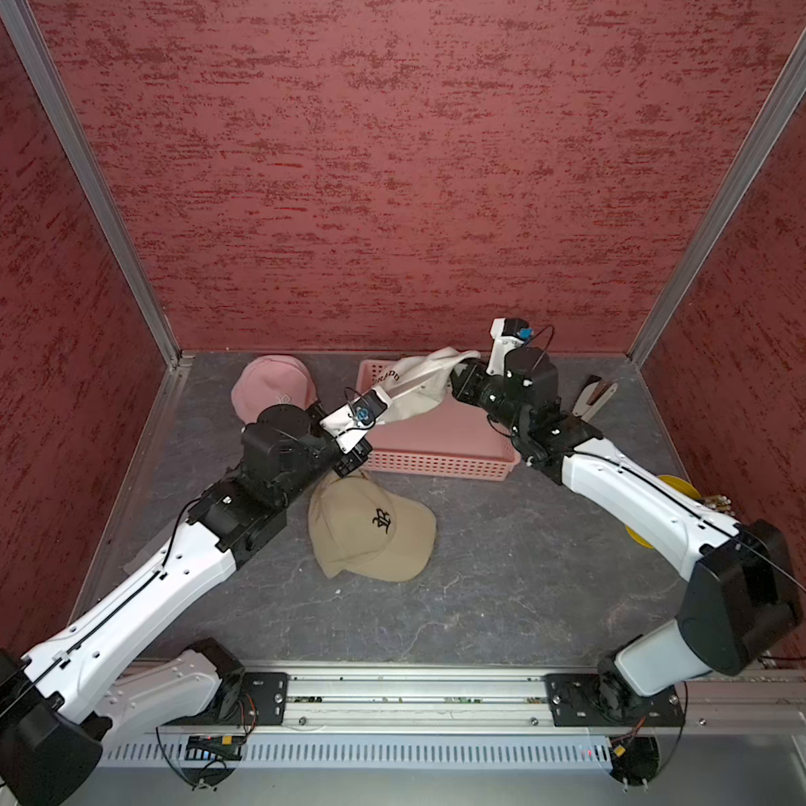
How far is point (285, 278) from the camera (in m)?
1.097
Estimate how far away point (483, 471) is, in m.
0.977
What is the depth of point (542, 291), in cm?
112.6
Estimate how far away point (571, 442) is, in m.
0.602
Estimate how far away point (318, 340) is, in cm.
125.1
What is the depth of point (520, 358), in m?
0.635
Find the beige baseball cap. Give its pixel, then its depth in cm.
(361, 526), 87.2 cm
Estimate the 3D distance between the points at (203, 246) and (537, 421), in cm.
78.8
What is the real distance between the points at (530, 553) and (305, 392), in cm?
56.5
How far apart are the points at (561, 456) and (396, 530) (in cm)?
41.0
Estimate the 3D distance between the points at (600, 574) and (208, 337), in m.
1.028
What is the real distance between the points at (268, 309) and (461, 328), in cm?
47.5
